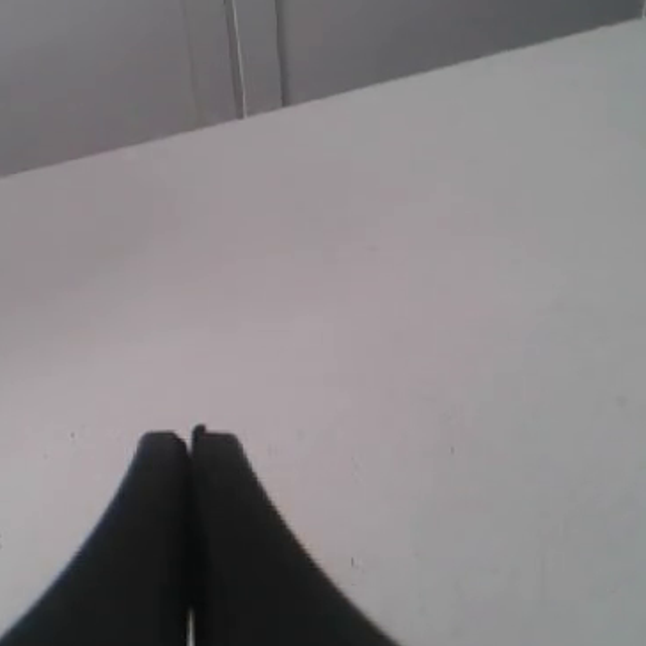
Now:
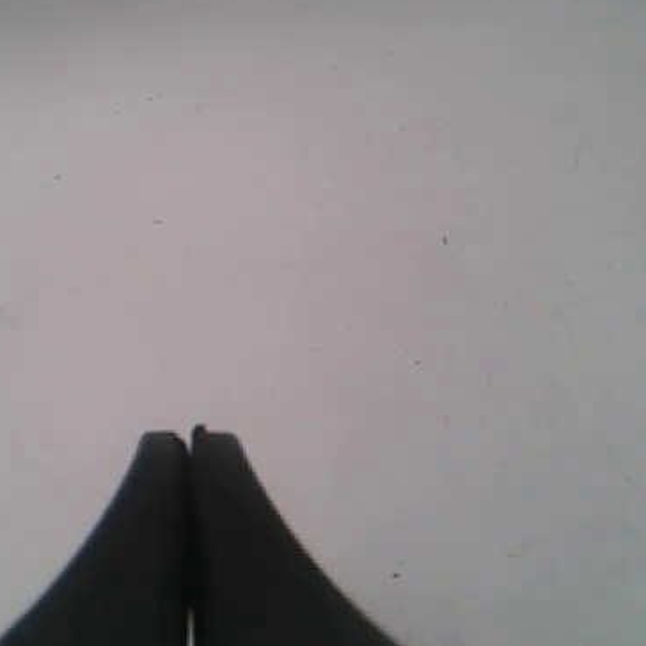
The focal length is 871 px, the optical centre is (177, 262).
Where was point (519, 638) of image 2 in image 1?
out of view
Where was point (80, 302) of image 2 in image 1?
out of view
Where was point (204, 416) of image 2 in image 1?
out of view
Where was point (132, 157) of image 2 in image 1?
[66, 510]
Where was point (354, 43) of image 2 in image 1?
[246, 338]
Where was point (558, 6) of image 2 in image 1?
[414, 269]
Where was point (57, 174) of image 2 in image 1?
[1, 545]
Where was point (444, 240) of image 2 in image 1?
[352, 565]
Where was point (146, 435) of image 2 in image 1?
on the gripper
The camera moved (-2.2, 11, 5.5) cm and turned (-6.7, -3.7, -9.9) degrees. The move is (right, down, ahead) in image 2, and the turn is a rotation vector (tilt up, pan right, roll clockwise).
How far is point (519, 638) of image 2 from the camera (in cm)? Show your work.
Match in image 1: out of view, so can't triangulate
Depth: about 22.5 cm
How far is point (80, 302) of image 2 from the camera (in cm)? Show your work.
Match in image 1: out of view, so can't triangulate
Depth: about 32.2 cm
